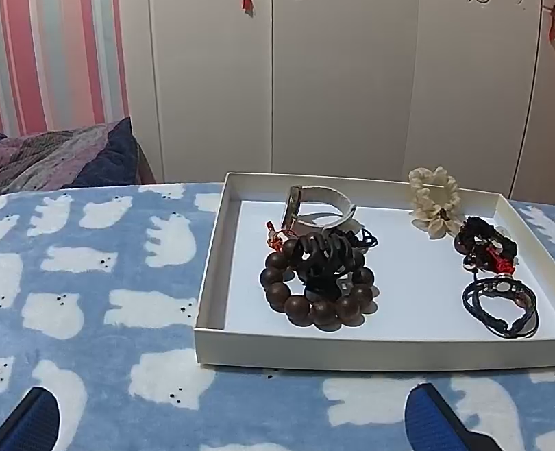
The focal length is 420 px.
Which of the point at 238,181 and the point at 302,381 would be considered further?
the point at 238,181

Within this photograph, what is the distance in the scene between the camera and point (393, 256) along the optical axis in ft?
1.312

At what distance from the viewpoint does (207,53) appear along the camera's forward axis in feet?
3.457

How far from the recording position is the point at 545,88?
110.1 centimetres

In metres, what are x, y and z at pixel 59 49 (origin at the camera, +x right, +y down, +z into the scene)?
(-0.893, -0.780, 1.516)

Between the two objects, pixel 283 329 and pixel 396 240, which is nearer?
pixel 283 329

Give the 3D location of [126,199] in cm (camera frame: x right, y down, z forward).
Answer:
(-17.3, -3.3, 46.6)

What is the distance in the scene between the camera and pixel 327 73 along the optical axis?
1.100m

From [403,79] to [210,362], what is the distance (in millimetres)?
1063

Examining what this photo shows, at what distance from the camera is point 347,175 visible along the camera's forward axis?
4.105ft

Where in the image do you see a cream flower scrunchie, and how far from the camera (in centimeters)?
(434, 192), 45.9 centimeters

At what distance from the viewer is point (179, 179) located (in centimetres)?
122.8

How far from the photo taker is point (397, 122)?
1176 mm

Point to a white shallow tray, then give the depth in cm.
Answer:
(395,354), 26.6 cm

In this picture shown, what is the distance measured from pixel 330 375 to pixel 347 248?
4.65 inches

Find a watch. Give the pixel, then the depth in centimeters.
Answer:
(316,206), 47.1 centimeters

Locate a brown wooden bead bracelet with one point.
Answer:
[316,292]

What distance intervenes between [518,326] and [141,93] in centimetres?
107.1

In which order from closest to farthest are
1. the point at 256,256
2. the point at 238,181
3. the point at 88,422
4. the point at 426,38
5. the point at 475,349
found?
the point at 88,422 → the point at 475,349 → the point at 256,256 → the point at 238,181 → the point at 426,38

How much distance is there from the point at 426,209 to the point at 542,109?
1.052 m

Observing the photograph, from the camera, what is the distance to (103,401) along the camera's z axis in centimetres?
23.9
